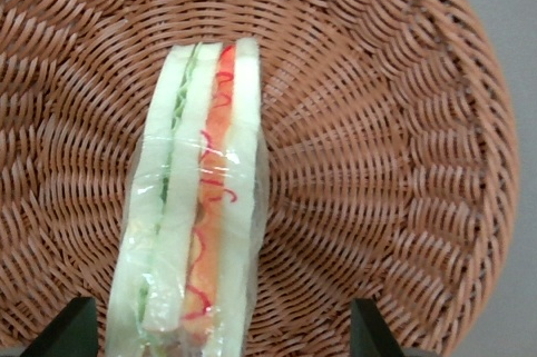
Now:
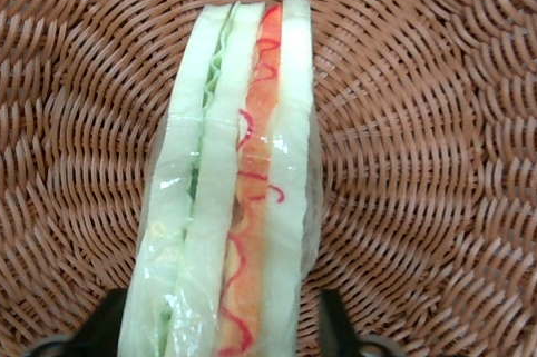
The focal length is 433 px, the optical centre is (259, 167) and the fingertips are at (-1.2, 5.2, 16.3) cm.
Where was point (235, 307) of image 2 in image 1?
[197, 282]
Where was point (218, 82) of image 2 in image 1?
[184, 109]
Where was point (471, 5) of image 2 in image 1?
[388, 41]
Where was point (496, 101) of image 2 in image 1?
[415, 118]
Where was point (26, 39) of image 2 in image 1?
[22, 75]
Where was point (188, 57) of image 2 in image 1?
[160, 89]
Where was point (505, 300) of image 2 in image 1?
[431, 283]
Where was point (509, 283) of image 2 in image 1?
[434, 268]
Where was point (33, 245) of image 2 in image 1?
[28, 253]
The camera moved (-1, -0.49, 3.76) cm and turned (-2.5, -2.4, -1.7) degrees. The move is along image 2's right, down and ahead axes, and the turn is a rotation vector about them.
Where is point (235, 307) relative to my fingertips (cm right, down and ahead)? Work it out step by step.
Same point in image 1: (197, 282)
Lens distortion: small
With the camera's turn undone = (197, 282) rotated by (2.5, 2.4, 1.7) degrees = (213, 260)
Disparity in y = 260 - 307 = -47 px
Pixels from centre = 260 - 167 = 93 px
Depth = (focal length * move down - pixels from centre * move ahead) / disparity = (433 * (-0.49) - 93 * 3.76) / (-47) = (-212.17 - 349.68) / (-47) = -561.85 / (-47) = 12.0 cm
Right of the camera = (x - centre x) * depth / focal length = (235 - 259) * 12.0 / 433 = -0.7 cm
Down from the camera = (y - centre y) * depth / focal length = (307 - 167) * 12.0 / 433 = 3.9 cm
Offset = (right, down, depth) - fingertips = (-0.7, 3.9, 12.0) - (-1.2, 5.2, 16.3) = (0.5, -1.3, -4.3) cm
Would the fingertips close on that exact spot? no
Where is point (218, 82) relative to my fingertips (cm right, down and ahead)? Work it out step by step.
Same point in image 1: (184, 109)
Lens distortion: small
With the camera's turn undone = (184, 109) rotated by (2.5, 2.4, 1.7) degrees = (204, 88)
Disparity in x = 204 - 218 = -14 px
Pixels from centre = 204 - 259 = -55 px
Depth = (focal length * move right - pixels from centre * move ahead) / disparity = (433 * (-1) - (-55) * 3.76) / (-14) = (-433 - (-206.8)) / (-14) = -226.2 / (-14) = 16.2 cm
Right of the camera = (x - centre x) * depth / focal length = (218 - 259) * 16.2 / 433 = -1.5 cm
Down from the camera = (y - centre y) * depth / focal length = (82 - 167) * 16.2 / 433 = -3.2 cm
Offset = (right, down, depth) - fingertips = (-1.5, -3.2, 16.2) - (-1.2, 5.2, 16.3) = (-0.3, -8.4, -0.1) cm
Would the fingertips close on that exact spot? no
